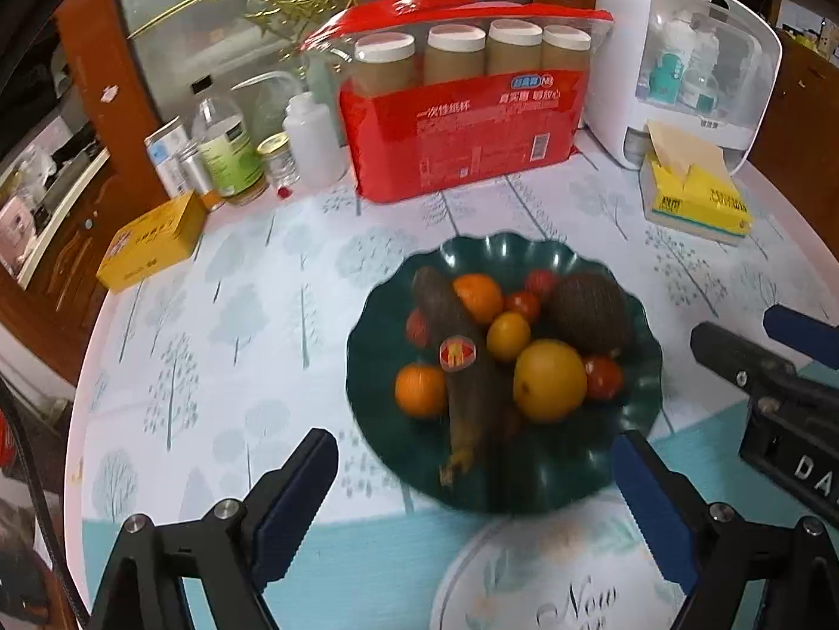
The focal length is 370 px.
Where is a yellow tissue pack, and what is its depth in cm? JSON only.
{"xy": [694, 193], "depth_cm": 33.5}
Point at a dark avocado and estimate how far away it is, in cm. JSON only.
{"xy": [589, 306], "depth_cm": 24.9}
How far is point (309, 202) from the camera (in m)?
0.414
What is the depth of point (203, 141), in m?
0.331
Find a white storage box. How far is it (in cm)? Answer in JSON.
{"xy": [694, 61], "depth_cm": 34.1}
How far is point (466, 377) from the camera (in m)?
0.224
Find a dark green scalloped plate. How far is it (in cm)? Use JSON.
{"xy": [407, 467], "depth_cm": 22.6}
